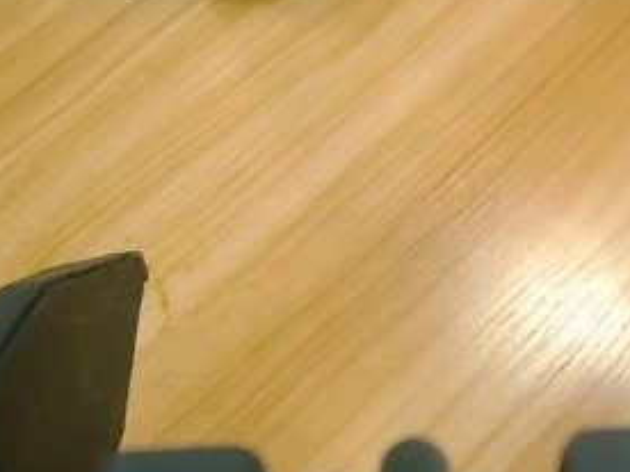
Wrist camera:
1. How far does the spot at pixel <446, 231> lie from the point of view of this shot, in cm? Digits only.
27.3
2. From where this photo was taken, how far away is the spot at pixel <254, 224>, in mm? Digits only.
274
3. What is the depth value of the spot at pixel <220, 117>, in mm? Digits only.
288
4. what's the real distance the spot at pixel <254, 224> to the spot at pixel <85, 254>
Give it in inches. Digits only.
2.5
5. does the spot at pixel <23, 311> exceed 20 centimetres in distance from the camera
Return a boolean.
false
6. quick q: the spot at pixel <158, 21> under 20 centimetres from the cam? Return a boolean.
false
